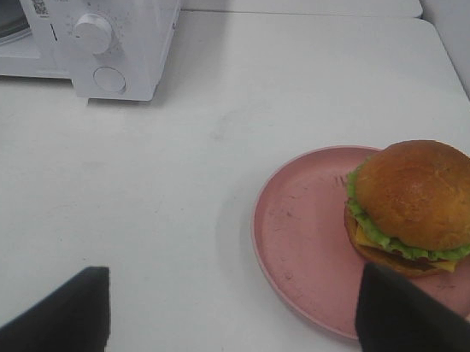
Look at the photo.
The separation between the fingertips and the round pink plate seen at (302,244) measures 28.9 cm.
